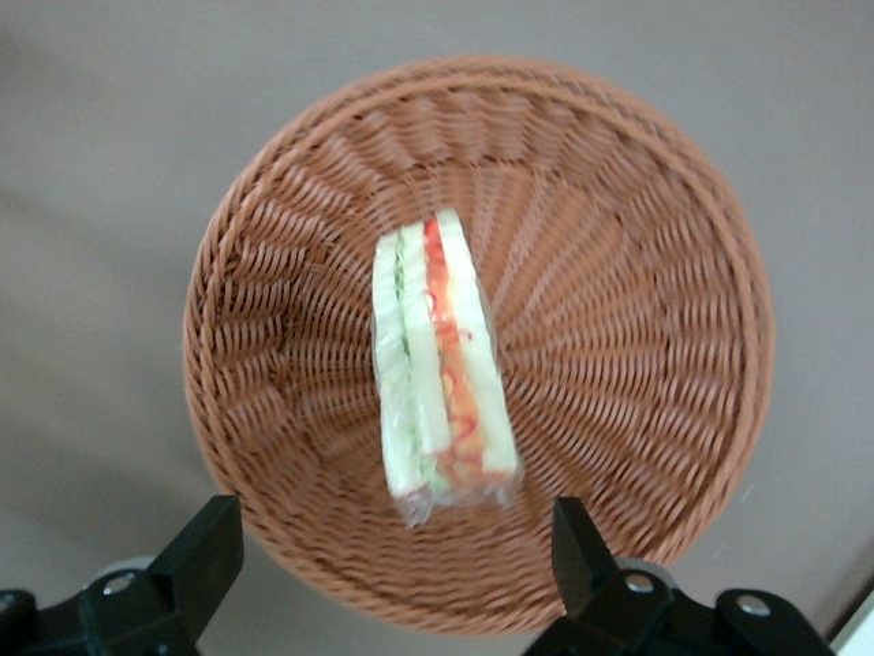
How much should the hand move in the plane normal to the approach direction to point right at the basket at 642,342?
[A] 5.0 inches right; 1.0 inches down
[B] 5.0 inches left; 1.0 inches up
[C] 5.0 inches right; 1.0 inches up
[D] 5.0 inches left; 1.0 inches down
Answer:
[C] 5.0 inches right; 1.0 inches up
What is the Euclidean distance from the gripper fingertips to the sandwich at 441,369?
[A] 0.6 inches
[B] 0.3 inches
[C] 1.2 inches
[D] 2.6 inches
Answer:
[D] 2.6 inches
How far is the basket at 642,342 beyond where the jaws currently end, along the gripper axis?
[A] 5.6 inches
[B] 1.4 inches
[C] 2.8 inches
[D] 0.7 inches
Answer:
[A] 5.6 inches
